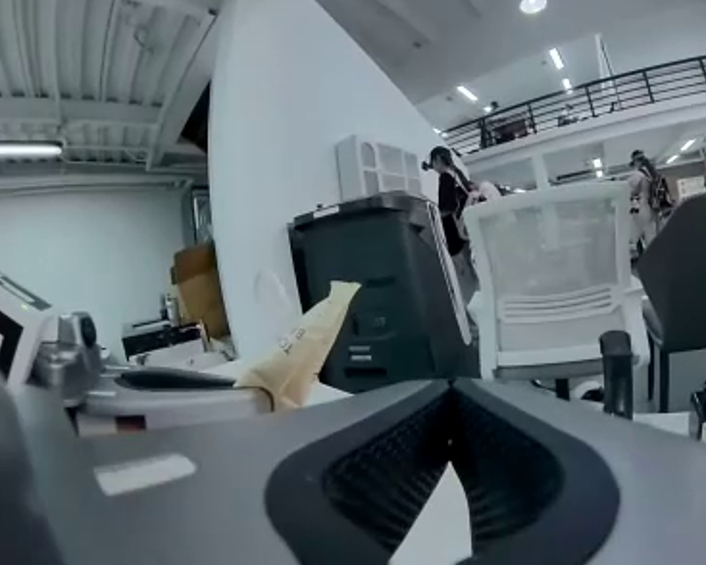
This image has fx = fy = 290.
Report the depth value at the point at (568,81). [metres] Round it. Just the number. 3.9
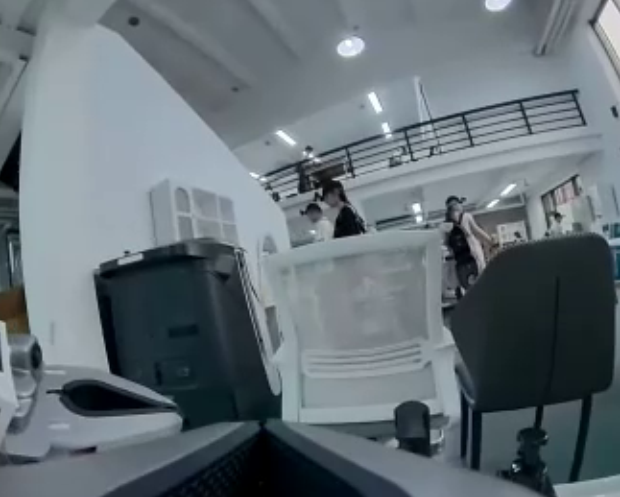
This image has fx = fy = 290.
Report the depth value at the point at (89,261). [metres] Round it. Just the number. 1.0
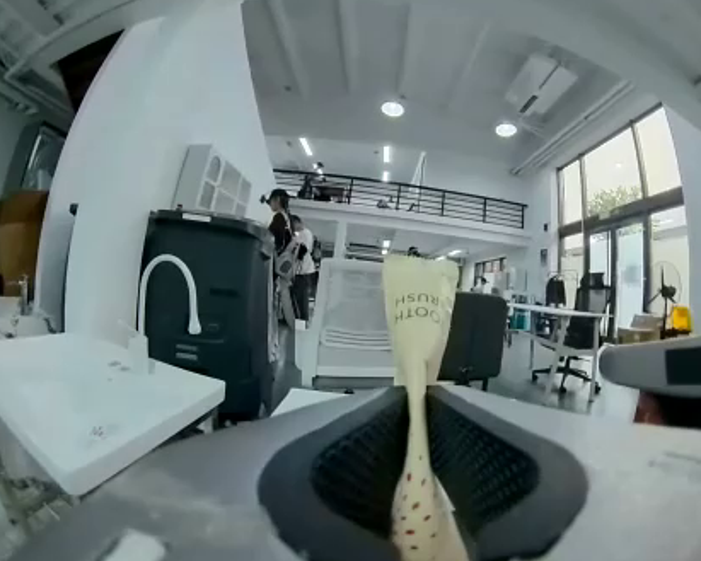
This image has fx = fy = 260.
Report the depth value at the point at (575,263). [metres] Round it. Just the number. 3.9
